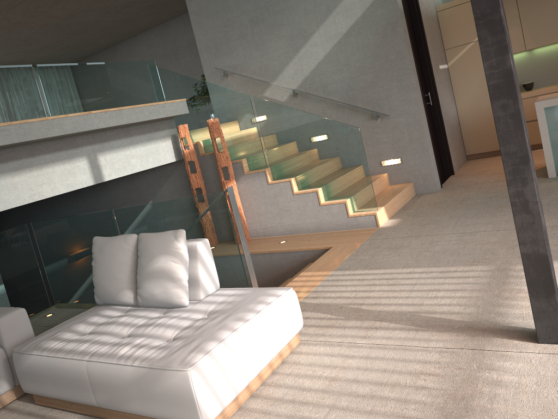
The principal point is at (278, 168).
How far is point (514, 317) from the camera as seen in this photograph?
2751 mm

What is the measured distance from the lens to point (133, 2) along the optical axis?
30.9ft

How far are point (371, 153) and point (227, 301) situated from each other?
13.6ft

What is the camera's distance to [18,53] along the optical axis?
11.1m

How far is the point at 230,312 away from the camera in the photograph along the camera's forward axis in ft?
9.18

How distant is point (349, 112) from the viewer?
672cm

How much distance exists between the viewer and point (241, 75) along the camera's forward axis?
7416 mm

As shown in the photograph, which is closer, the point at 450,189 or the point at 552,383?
the point at 552,383

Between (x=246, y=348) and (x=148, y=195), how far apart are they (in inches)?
194

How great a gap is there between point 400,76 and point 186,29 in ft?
21.5

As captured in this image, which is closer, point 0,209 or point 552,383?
point 552,383

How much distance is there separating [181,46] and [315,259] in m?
7.82

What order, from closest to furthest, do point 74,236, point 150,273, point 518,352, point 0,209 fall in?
point 518,352, point 150,273, point 0,209, point 74,236

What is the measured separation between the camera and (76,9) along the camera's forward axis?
8.98 metres

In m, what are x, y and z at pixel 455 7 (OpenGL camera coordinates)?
(2.80, 2.54, -7.61)

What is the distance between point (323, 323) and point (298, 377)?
642mm

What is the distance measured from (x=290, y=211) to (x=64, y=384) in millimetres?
3459

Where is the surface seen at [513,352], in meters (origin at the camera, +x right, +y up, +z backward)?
(1.18, -0.92, -2.42)

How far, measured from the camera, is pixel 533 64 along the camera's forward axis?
7.77 m

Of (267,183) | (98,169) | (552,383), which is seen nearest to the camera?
(552,383)

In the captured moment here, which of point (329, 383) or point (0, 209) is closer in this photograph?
point (329, 383)

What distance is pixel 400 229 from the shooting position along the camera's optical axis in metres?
5.03

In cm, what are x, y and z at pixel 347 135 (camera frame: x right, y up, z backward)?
(77, 38, -536)
